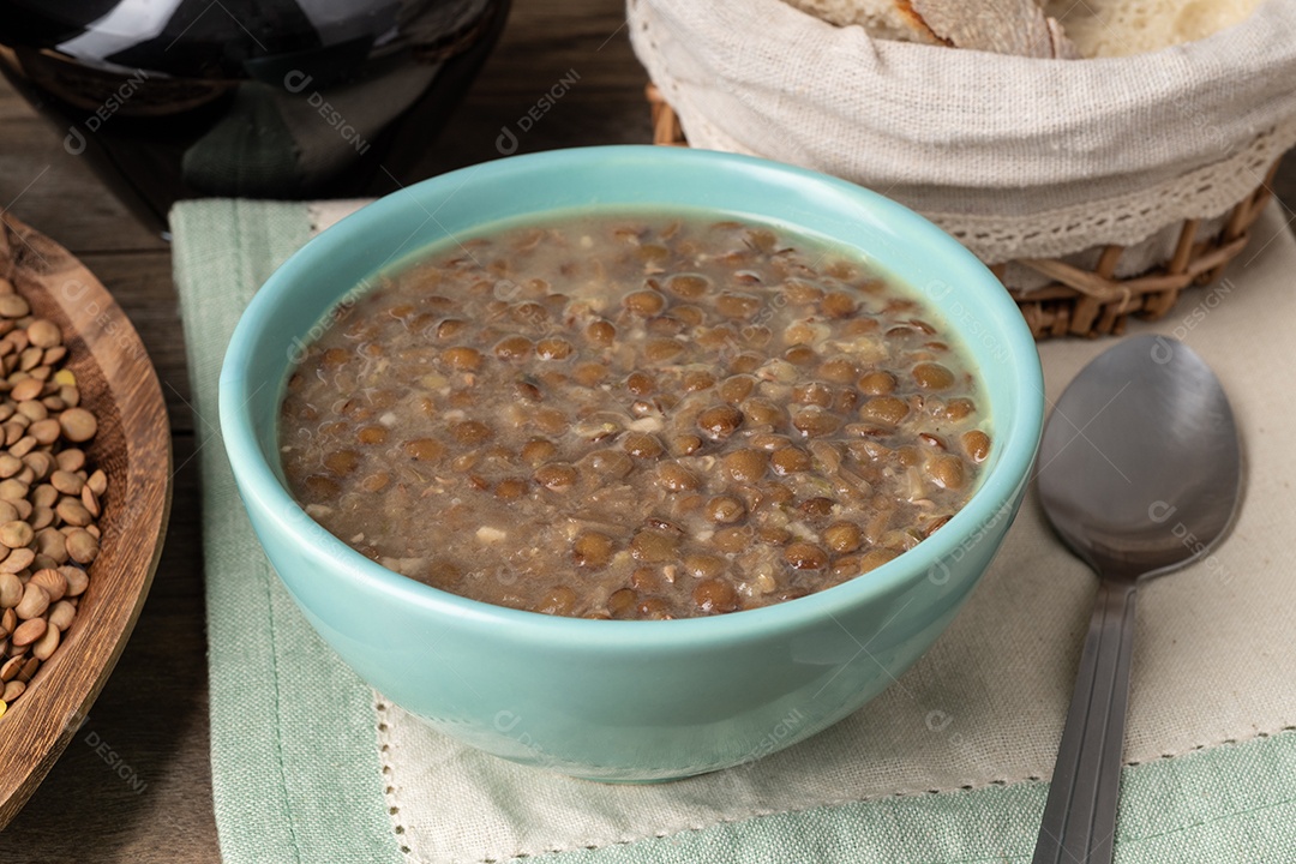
**Question:** Could a parallel gripper set to 8.8 cm close around the spoon bowl at (1143, 460)? Return a boolean.
**Answer:** True

**Question:** Guess the length of the bowl rim.
**Answer:** Approximately 14.1 cm

**Question:** What does the turquoise ceramic bowl at (629, 665) measure across?
**Answer:** Approximately 13.3 cm

**Question:** What is the distance between the camera and the turquoise ceramic bowl at (629, 665)?
**Answer:** Approximately 33.8 cm

**Question:** How far away from the viewer does the bowl rim sit?
**Answer:** Approximately 33.5 cm

